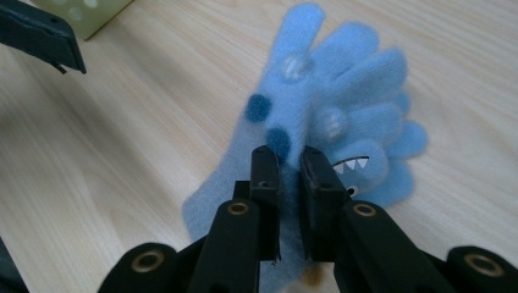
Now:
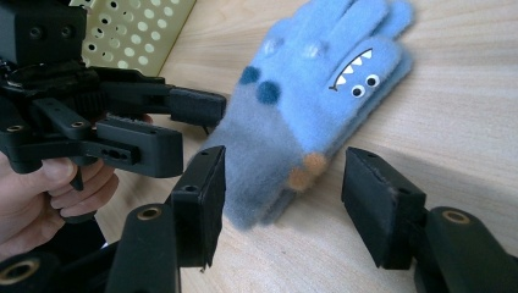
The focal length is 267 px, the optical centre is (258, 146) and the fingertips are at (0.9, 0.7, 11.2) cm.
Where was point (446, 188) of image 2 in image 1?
out of view
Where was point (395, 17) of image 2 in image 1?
[410, 142]
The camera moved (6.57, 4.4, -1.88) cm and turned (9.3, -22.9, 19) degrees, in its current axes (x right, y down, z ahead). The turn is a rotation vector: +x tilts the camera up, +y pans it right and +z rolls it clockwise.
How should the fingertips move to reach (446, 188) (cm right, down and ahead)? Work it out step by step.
In image 1: out of view, so can't triangulate
Estimated depth ≈ 9.5 cm
Right of the camera = (x - centre x) * depth / focal length = (446 - 258) * 9.5 / 267 = 6.7 cm
Down from the camera = (y - centre y) * depth / focal length = (188 - 146) * 9.5 / 267 = 1.5 cm
Offset = (right, down, depth) - fingertips = (6.7, 1.5, 9.5) - (0.9, 0.7, 11.2) = (5.8, 0.8, -1.7) cm
Between the fingers? no
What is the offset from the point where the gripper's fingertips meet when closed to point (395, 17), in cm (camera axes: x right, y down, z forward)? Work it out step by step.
In image 1: (410, 142)
Lens distortion: small
Corrected for the turn = (410, 142) rotated by (-9.3, 22.9, -19) degrees = (595, 100)
Shift in x = 595 - 395 = 200 px
Pixels from centre = 595 - 258 = 337 px
Depth = (focal length * move right - pixels from centre * move ahead) / shift = (267 * 6.57 - 337 * (-1.88)) / 200 = (1754.19 - (-633.56)) / 200 = 2387.75 / 200 = 11.9 cm
Right of the camera = (x - centre x) * depth / focal length = (395 - 258) * 11.9 / 267 = 6.1 cm
Down from the camera = (y - centre y) * depth / focal length = (17 - 146) * 11.9 / 267 = -5.7 cm
Offset = (right, down, depth) - fingertips = (6.1, -5.7, 11.9) - (0.9, 0.7, 11.2) = (5.2, -6.4, 0.7) cm
Between the fingers? no
